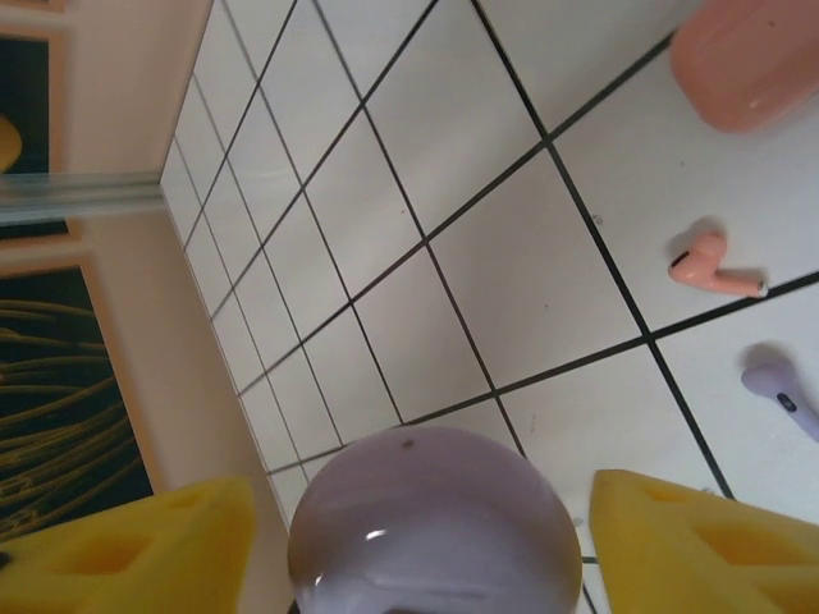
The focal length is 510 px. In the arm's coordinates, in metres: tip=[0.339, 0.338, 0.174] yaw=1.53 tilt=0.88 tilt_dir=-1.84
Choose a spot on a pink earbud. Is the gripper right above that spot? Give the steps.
Pink earbud: pixel (695, 267)
Where the gripper would land: (420, 498)
Gap right in the image ≈ -0.013 m (measured in the arm's xy plane; from this camera angle, the point appears right of the landing spot)
Gap up in the image ≈ 0.019 m
Image right, in the arm's axes = (cos(yaw), sin(yaw)) = (cos(1.53), sin(1.53)) = (0.041, 0.999)
Image up, in the arm's axes = (-sin(yaw), cos(yaw)) = (-0.999, 0.041)
Move = gap right · image right + gap up · image up = -0.013 · (0.041, 0.999) + 0.019 · (-0.999, 0.041) = (-0.020, -0.012) m
Target = tip + move = (0.339, 0.338) + (-0.020, -0.012) = (0.319, 0.326) m
Length of the move = √((-0.020)² + (-0.012)²) = 0.023 m
Lined up (within 0.02 m)? 0.023 ≥ 0.02, so no
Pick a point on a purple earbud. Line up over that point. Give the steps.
Purple earbud: pixel (772, 380)
Where the gripper would land: (420, 498)
Gap right in the image ≈ 0.017 m
Gap up in the image ≈ -0.017 m (measured in the arm's xy plane; from this camera angle, the point appears above the landing spot)
Image right, in the arm's axes = (cos(yaw), sin(yaw)) = (cos(1.53), sin(1.53)) = (0.041, 0.999)
Image up, in the arm's axes = (-sin(yaw), cos(yaw)) = (-0.999, 0.041)
Move = gap right · image right + gap up · image up = 0.017 · (0.041, 0.999) + (-0.017) · (-0.999, 0.041) = (0.018, 0.016) m
Target = tip + move = (0.339, 0.338) + (0.018, 0.016) = (0.357, 0.354) m
Length of the move = √(0.018² + 0.016²) = 0.024 m
Lined up before moving (within 0.02 m)? 0.024 ≥ 0.02, so no
